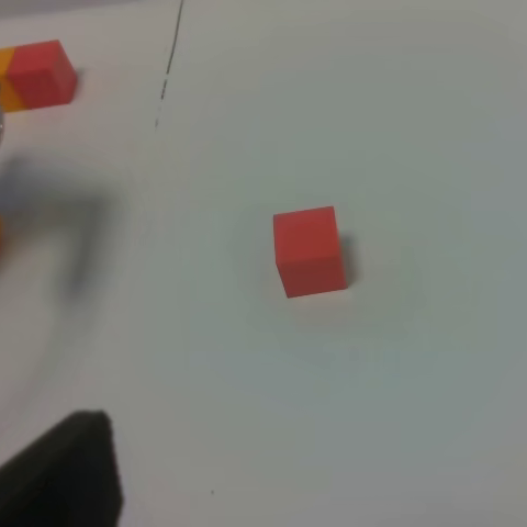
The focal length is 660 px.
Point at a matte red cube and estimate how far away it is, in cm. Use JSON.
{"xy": [310, 250], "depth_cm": 39.1}
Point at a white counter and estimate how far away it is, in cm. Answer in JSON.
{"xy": [506, 165], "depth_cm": 46.8}
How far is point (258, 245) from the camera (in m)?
0.451
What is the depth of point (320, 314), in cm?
41.1
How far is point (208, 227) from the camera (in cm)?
46.8
